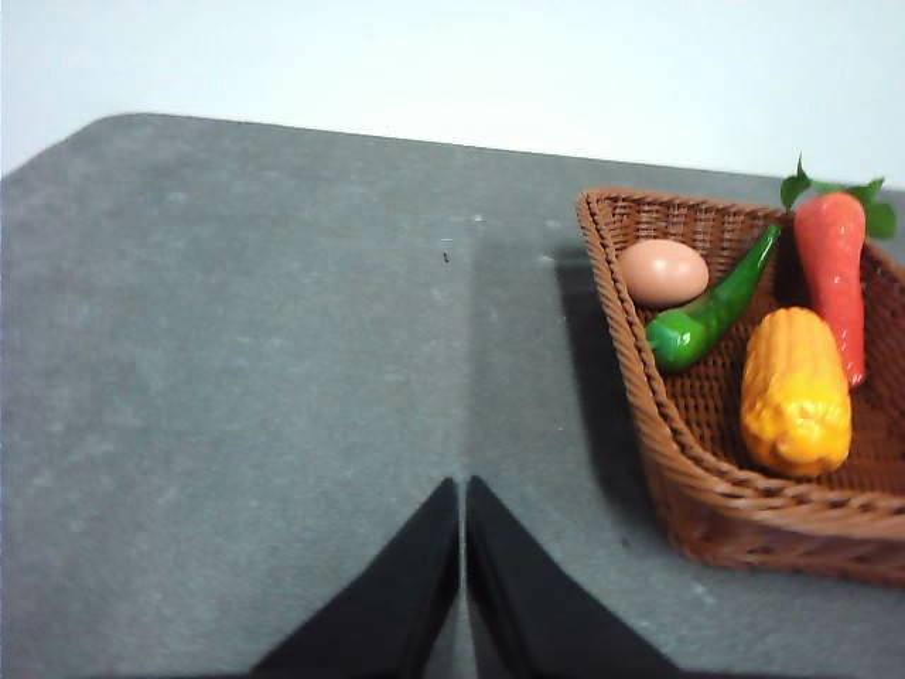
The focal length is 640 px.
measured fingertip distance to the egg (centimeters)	31.3
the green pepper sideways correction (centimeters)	right by 13.6
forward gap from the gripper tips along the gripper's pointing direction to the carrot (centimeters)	27.7
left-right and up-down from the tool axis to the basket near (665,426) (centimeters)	right by 7.3; down by 4.2
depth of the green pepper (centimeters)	36.1
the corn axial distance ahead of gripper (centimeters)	14.6
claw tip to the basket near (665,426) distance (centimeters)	13.6
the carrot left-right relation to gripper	right
